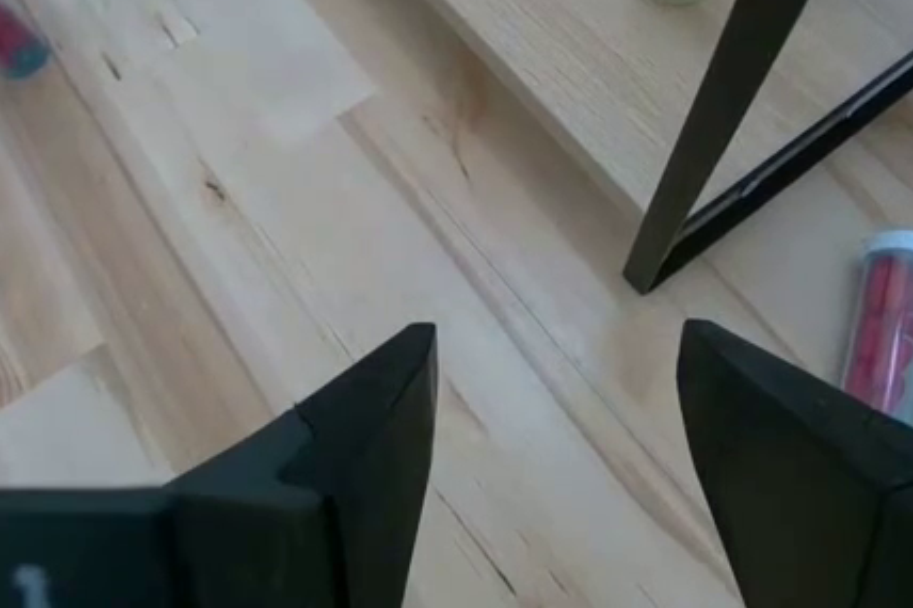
To approach the pink vial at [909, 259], should a gripper at the image's centre head right or left in the picture?
=> right
If the gripper must avoid moving toward the pink vial, should it shift right or left in the camera image?
=> left
